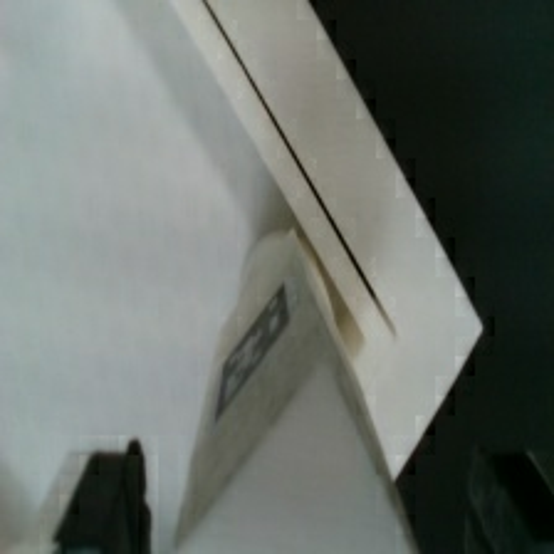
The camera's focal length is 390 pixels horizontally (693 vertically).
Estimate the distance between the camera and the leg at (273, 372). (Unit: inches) 2.9 inches
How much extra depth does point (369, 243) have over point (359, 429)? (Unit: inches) 2.4 inches
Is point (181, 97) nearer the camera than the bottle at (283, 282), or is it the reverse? I don't see any bottle in this image.
